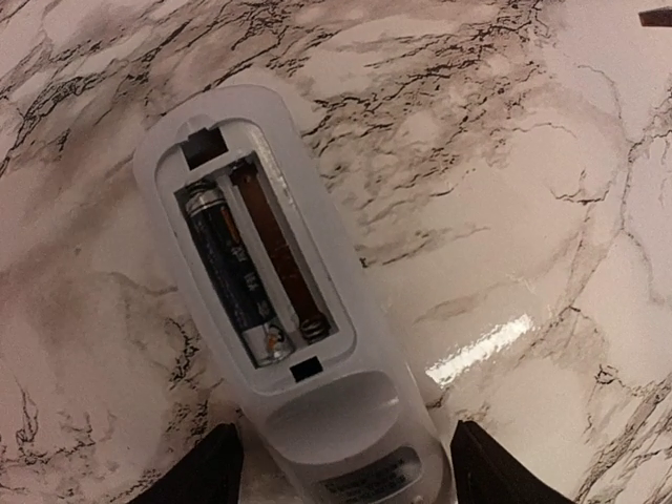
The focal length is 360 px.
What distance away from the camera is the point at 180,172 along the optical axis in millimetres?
72

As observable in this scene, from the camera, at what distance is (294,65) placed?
97mm

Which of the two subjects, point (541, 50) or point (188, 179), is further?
point (541, 50)

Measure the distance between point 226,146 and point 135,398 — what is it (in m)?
0.082

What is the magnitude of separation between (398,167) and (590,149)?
79 mm

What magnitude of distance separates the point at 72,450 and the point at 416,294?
0.134 metres

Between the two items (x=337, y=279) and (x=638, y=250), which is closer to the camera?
(x=337, y=279)

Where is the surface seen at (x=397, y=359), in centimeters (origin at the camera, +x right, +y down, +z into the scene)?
(1.3, 2.4, 8.1)

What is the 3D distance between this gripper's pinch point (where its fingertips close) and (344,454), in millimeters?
18

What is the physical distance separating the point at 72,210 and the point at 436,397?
5.11 inches

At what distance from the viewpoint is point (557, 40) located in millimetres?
106

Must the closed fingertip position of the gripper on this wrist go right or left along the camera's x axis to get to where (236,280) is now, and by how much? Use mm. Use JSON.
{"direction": "left", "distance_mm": 25}

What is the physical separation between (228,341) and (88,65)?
0.108 meters

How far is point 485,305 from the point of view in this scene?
10.2 cm

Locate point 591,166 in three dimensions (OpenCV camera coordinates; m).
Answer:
(0.093, -0.035, 0.107)

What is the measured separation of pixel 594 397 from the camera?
10.8 centimetres

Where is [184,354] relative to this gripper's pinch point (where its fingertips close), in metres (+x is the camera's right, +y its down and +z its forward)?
(-0.047, -0.025, 0.001)

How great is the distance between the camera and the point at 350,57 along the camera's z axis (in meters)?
0.098

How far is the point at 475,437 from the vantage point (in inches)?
3.13

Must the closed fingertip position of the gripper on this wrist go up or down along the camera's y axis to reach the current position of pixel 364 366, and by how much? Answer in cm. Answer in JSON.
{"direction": "up", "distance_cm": 2.9}

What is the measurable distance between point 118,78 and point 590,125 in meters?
0.171

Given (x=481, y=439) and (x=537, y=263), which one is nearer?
(x=481, y=439)

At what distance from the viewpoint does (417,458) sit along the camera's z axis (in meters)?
0.079

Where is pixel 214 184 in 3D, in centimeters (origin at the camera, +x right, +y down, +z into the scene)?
(-2.8, -1.7, 7.4)

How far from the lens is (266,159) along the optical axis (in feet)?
0.243
